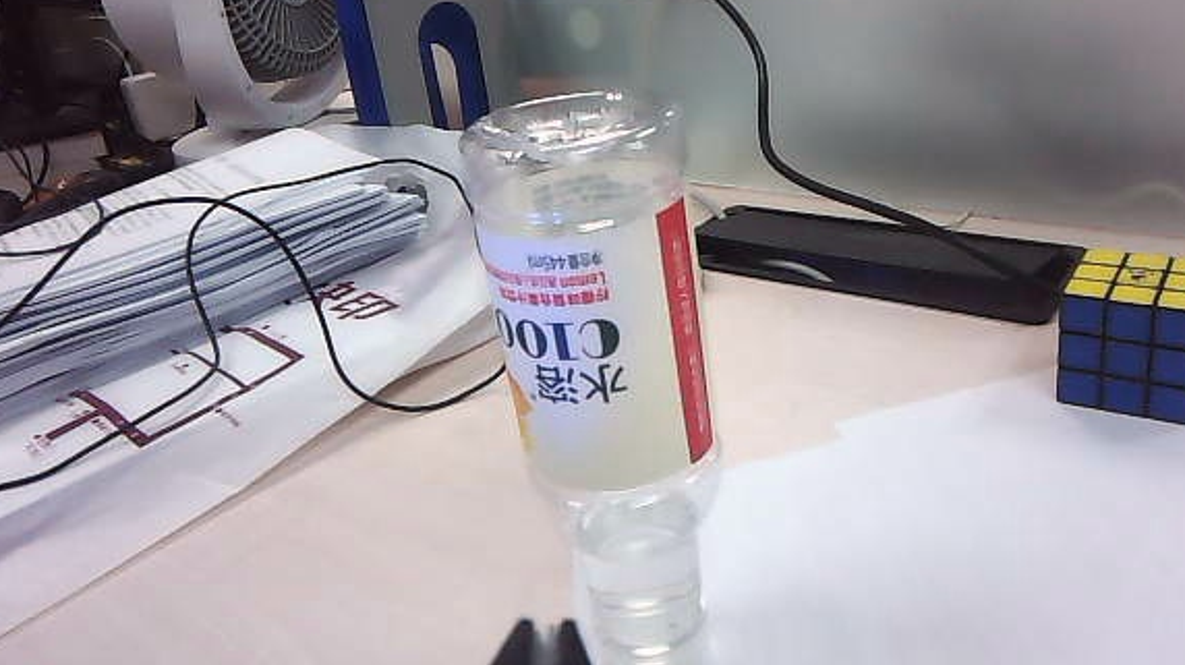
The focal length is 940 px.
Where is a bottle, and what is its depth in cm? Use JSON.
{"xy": [574, 177], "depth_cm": 24.9}
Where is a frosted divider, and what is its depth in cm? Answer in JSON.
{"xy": [1113, 102], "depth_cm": 60.2}
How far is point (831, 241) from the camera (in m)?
0.638
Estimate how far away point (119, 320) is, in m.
0.544
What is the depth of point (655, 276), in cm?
26.4
